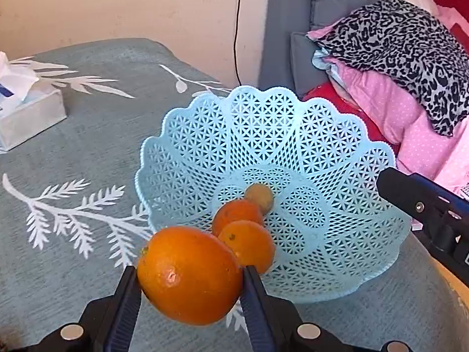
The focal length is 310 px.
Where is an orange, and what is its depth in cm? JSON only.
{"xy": [189, 274], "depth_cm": 10.0}
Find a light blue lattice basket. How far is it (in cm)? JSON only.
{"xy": [338, 236], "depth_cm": 23.1}
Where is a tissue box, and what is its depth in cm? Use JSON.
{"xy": [15, 104], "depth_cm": 28.6}
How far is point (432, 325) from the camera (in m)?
0.170
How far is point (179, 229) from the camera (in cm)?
11.3
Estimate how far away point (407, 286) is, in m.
0.199
